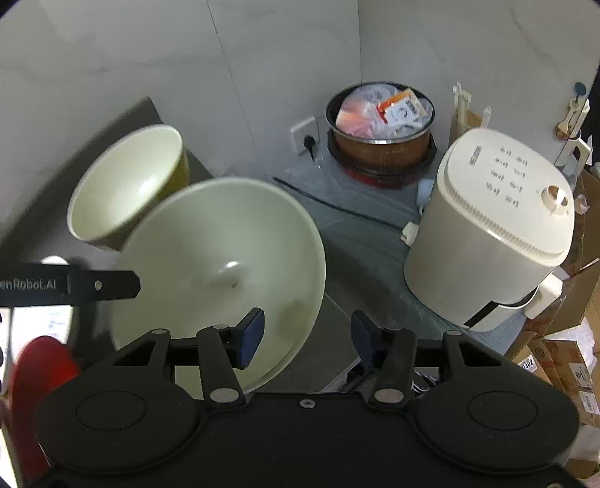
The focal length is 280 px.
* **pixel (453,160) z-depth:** 28.1 cm
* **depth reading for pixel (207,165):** 59.3 cm
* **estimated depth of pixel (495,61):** 36.0 cm
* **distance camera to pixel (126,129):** 39.5 cm
